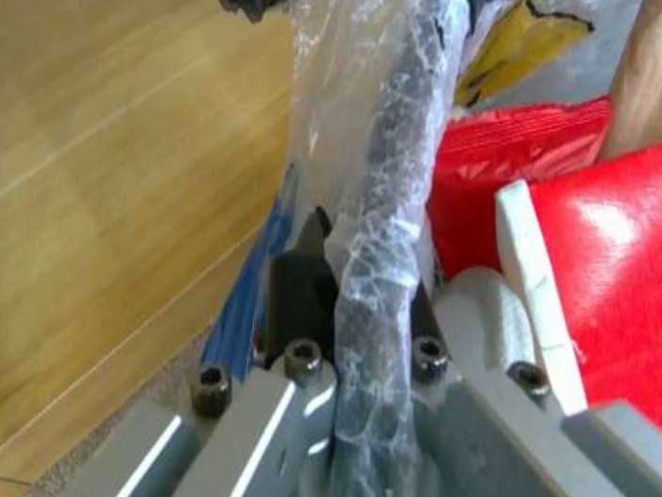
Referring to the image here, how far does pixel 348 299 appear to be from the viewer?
0.347 feet

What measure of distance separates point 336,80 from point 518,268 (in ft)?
0.233

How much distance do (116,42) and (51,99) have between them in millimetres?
62

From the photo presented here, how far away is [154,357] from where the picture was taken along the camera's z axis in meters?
0.346

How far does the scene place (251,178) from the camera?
342 mm

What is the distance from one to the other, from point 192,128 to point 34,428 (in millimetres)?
189

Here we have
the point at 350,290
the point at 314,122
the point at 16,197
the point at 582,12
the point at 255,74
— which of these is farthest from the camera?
the point at 255,74

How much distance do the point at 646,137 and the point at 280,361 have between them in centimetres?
15.5

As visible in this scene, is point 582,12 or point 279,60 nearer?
point 582,12

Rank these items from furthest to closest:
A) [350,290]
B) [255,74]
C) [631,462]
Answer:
[255,74] → [350,290] → [631,462]

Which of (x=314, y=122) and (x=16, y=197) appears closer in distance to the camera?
(x=314, y=122)

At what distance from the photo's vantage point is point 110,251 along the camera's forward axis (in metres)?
0.305

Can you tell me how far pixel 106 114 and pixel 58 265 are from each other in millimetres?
95

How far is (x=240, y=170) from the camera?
342 mm

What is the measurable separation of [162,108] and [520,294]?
0.289m

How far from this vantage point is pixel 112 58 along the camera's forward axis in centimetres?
35.2

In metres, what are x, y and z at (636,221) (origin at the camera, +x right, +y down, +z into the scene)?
(0.096, -0.006, 0.153)

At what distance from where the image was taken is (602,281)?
5.95 inches

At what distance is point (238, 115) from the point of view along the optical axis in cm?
35.7

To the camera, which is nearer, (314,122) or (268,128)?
(314,122)

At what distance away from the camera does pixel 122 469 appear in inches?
2.84

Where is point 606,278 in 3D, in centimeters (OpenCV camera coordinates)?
(8.6, 0.7, 15.1)

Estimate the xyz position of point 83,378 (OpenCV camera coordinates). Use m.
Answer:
(-0.158, 0.062, 0.281)
